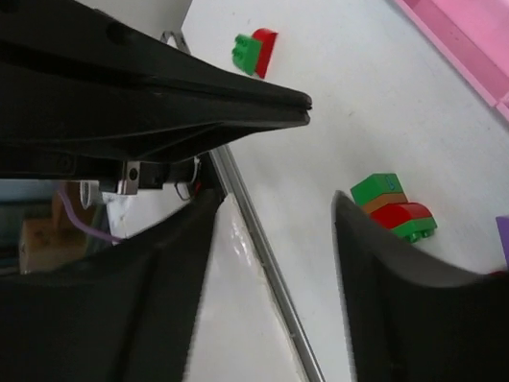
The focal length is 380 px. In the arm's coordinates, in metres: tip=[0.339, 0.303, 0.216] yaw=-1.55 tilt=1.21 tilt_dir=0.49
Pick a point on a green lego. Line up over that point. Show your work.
Green lego: at (378, 184)
Going straight down, the gripper lands at: (490, 199)
Offset right in the image ≈ -0.080 m
Offset up in the image ≈ 0.013 m
Image right, in the arm's axes = (cos(yaw), sin(yaw)) = (cos(-1.55), sin(-1.55)) = (0.021, -1.000)
Image up, in the arm's axes = (-sin(yaw), cos(yaw)) = (1.000, 0.021)
Move = offset right * image right + offset up * image up = -0.080 * (0.021, -1.000) + 0.013 * (1.000, 0.021) = (0.011, 0.080) m
New position = tip + move = (0.339, 0.303) + (0.011, 0.080) = (0.350, 0.383) m
Distance to move = sqrt(0.011^2 + 0.080^2) = 0.081 m
Lined up before moving (within 0.02 m)? 0.081 >= 0.02, so no
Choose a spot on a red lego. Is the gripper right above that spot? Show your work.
Red lego: at (265, 35)
Going straight down, the gripper lands at: (490, 199)
Offset right in the image ≈ -0.266 m
Offset up in the image ≈ 0.211 m
Image right, in the arm's axes = (cos(yaw), sin(yaw)) = (cos(-1.55), sin(-1.55)) = (0.021, -1.000)
Image up, in the arm's axes = (-sin(yaw), cos(yaw)) = (1.000, 0.021)
Move = offset right * image right + offset up * image up = -0.266 * (0.021, -1.000) + 0.211 * (1.000, 0.021) = (0.205, 0.270) m
New position = tip + move = (0.339, 0.303) + (0.205, 0.270) = (0.544, 0.573) m
Distance to move = sqrt(0.205^2 + 0.270^2) = 0.339 m
Lined up (within 0.02 m)? 0.339 >= 0.02, so no
